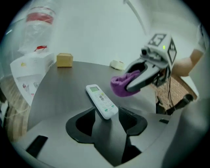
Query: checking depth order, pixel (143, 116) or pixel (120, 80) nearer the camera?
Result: Pixel (120, 80).
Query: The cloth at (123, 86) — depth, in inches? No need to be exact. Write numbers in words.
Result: Five inches.
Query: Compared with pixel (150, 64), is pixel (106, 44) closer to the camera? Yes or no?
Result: No.
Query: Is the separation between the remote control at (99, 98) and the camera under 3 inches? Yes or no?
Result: No.
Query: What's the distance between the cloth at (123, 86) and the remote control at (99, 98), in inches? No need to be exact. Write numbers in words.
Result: Three inches.
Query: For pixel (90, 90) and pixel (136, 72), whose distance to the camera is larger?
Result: Pixel (90, 90).
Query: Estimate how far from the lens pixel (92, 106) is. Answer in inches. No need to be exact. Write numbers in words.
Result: Five inches.
